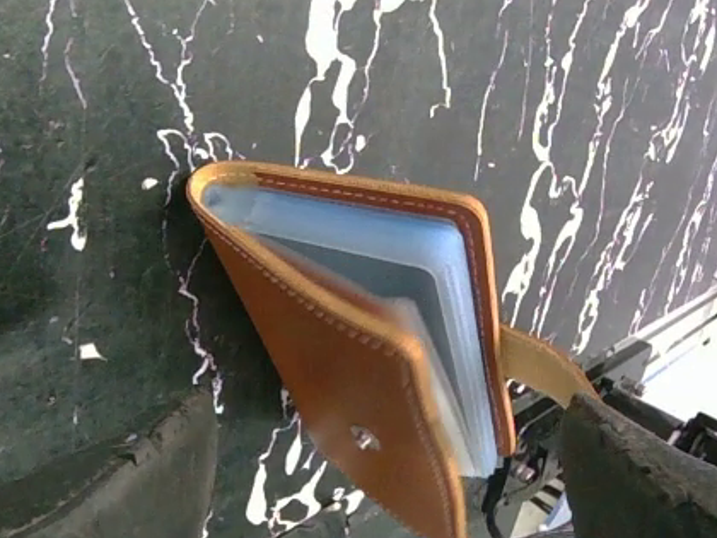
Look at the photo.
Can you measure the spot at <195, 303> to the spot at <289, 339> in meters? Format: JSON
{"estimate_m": 0.030}
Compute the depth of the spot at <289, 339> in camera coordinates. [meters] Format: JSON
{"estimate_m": 0.187}
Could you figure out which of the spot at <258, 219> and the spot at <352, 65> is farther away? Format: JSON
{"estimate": "spot at <352, 65>"}
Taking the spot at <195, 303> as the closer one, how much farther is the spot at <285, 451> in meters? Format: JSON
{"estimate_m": 0.054}
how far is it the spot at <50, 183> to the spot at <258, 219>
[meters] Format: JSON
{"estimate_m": 0.044}
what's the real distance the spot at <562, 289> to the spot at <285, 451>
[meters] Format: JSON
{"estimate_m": 0.197}
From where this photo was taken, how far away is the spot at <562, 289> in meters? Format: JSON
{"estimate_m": 0.388}
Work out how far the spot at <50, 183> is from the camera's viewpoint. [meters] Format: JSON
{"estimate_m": 0.157}
